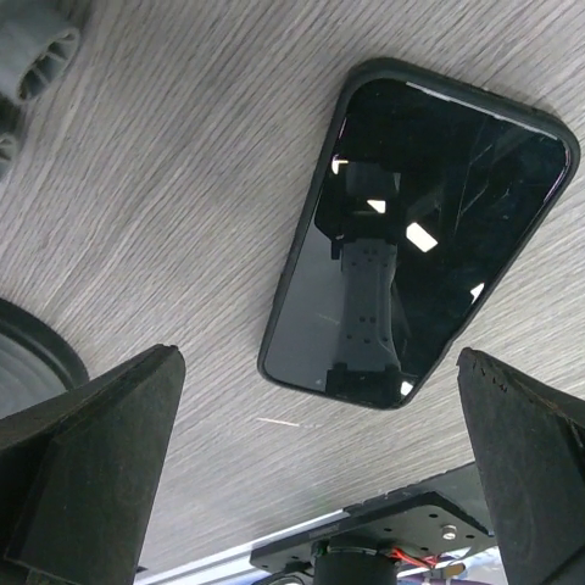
How far is the phone near x=439, y=176 from the end of the gripper fingers? -> 0.067m
